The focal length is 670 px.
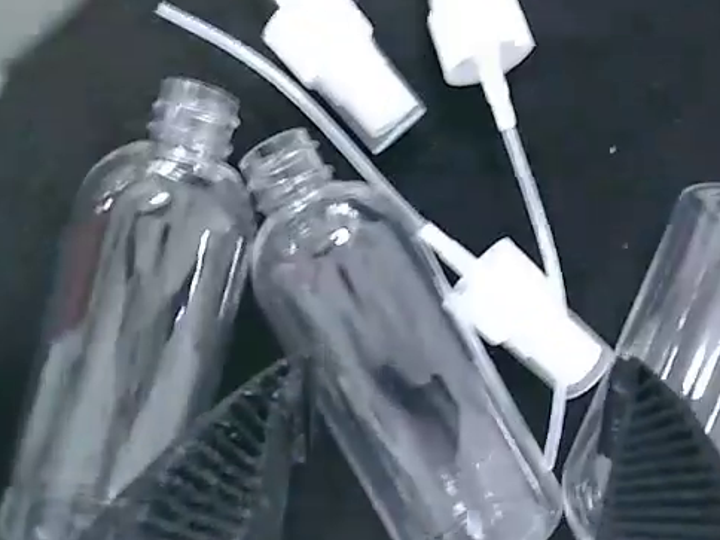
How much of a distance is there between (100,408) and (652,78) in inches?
6.56

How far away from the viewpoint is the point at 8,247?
187mm

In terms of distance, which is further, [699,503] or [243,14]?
[243,14]

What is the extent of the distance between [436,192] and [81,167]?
9.6 cm

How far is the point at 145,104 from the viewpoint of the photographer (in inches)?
7.28

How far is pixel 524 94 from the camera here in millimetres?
188

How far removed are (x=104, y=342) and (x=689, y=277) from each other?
142mm

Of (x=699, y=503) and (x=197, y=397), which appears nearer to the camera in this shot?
(x=699, y=503)

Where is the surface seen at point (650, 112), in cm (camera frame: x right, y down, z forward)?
(8.1, -4.4, 18.8)

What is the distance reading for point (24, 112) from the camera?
0.611 ft

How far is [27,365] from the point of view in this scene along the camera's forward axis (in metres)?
0.187

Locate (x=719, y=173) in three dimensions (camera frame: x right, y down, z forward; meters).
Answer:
(0.101, -0.027, 0.188)

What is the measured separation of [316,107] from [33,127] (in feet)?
0.248

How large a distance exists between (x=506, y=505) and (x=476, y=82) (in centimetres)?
10.9

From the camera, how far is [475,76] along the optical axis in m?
0.179

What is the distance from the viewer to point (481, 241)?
18.5 centimetres

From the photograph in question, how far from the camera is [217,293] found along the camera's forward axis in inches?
6.22

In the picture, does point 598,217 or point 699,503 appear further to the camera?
point 598,217

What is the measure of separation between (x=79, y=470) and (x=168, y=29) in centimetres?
11.4

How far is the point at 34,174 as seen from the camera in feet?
0.609

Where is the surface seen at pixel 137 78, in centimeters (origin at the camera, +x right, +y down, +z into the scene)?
(-5.9, -5.1, 18.4)
